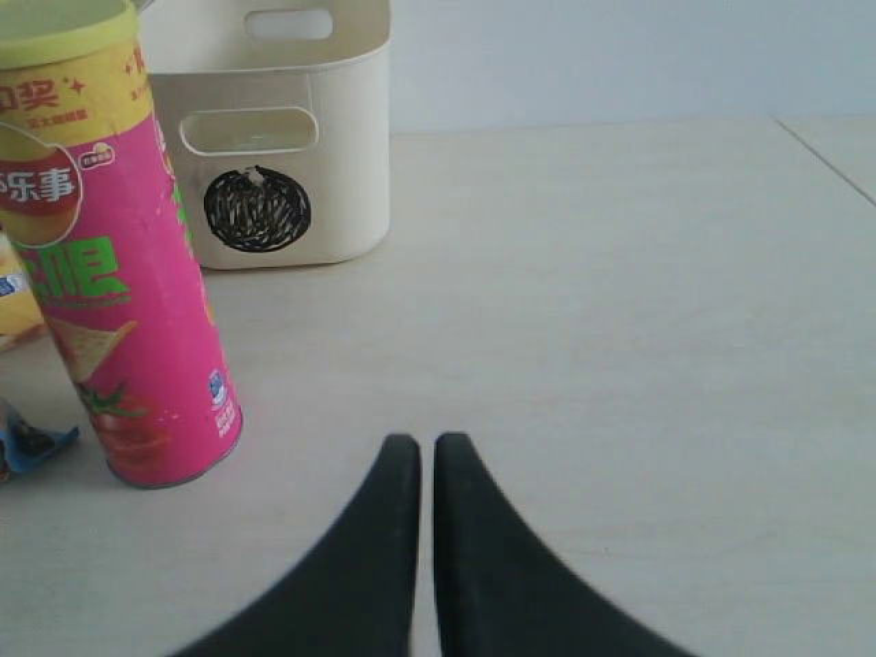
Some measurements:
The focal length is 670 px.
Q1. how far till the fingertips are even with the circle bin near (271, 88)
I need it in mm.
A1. 298

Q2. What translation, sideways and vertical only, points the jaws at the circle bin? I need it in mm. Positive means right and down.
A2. -88, -50

